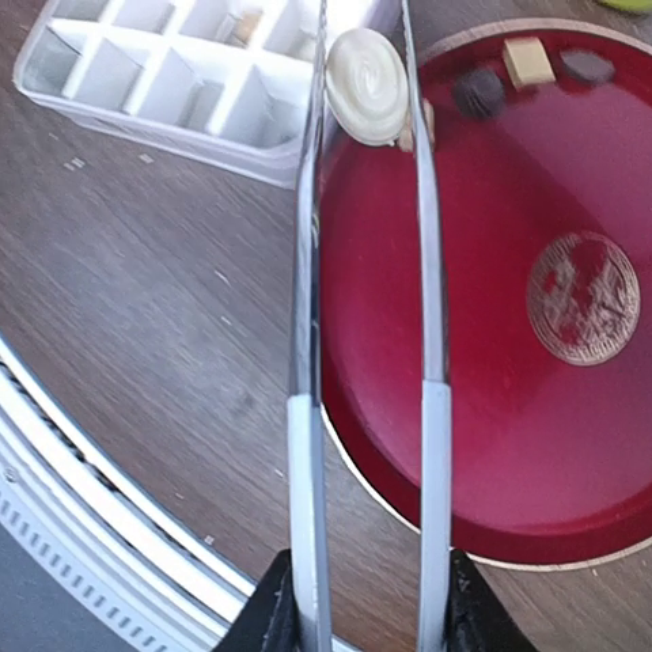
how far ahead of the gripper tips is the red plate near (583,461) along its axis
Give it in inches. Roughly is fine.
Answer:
5
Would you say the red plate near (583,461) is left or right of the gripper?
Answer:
right
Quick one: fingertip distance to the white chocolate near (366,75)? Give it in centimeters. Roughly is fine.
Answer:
12
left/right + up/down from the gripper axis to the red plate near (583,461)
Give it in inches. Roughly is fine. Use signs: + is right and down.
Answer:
5, 3
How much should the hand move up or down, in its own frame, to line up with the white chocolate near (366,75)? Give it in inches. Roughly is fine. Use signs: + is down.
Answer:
-4
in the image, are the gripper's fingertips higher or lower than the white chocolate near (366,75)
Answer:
lower
